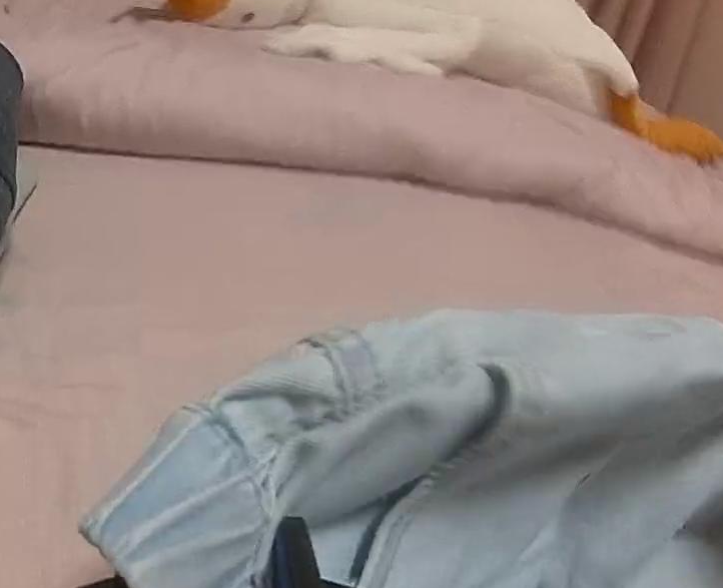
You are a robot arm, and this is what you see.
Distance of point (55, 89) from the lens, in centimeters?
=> Depth: 39 cm.
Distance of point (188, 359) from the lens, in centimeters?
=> Depth: 29 cm.
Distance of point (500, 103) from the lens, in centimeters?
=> Depth: 62 cm.
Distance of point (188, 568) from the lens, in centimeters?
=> Depth: 10 cm.
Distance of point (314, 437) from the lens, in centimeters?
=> Depth: 13 cm.
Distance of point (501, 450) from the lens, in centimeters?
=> Depth: 15 cm.
